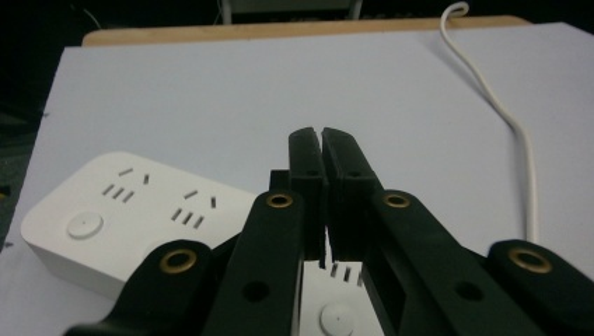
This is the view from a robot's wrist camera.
1. What is the depth value of pixel (x=18, y=83)? Give it in centimeters. No need to be exact. Number only.
116
2. Check: pixel (x=130, y=168) nearer than 36 centimetres to camera? True or false?
true
3. please estimate depth for pixel (x=20, y=108)
Give it in centimeters. No need to be exact. Number only.
109
4. Please report the distance between the lens and pixel (x=154, y=77). Give it in centimeters. No need to be exact. Number only.
31
5. Which is at less depth: pixel (x=485, y=31) or pixel (x=79, y=72)?
pixel (x=79, y=72)
